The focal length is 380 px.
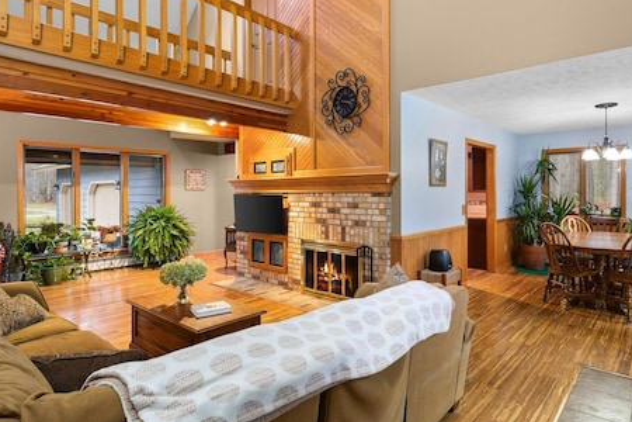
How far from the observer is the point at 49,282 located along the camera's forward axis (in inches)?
244

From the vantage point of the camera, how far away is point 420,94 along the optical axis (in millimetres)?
4088

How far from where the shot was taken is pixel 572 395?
7.44 feet

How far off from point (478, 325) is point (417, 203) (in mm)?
1469

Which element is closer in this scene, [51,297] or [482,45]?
[482,45]

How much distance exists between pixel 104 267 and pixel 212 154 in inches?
117

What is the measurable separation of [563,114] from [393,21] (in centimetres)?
261

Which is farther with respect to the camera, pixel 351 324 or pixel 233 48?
pixel 233 48

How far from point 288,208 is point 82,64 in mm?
2798

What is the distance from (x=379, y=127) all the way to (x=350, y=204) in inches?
38.7

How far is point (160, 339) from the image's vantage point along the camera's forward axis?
3015mm

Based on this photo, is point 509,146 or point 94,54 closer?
point 94,54

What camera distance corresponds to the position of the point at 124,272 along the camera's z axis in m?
7.17

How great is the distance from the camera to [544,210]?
18.7ft

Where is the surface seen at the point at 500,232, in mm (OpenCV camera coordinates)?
(2961, 348, 5805)

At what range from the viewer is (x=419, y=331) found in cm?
163

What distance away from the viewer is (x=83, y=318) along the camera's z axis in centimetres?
449

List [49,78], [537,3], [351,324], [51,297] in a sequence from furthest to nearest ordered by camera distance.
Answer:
[51,297] > [49,78] > [537,3] > [351,324]

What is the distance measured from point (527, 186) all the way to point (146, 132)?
22.7 feet

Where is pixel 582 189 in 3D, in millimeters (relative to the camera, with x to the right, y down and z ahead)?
(4341, -352, 5722)

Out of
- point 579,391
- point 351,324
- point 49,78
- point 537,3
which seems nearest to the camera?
point 351,324

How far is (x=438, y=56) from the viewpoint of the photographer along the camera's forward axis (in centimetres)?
367

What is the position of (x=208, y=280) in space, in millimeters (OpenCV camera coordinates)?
(-1577, 1045, 6157)
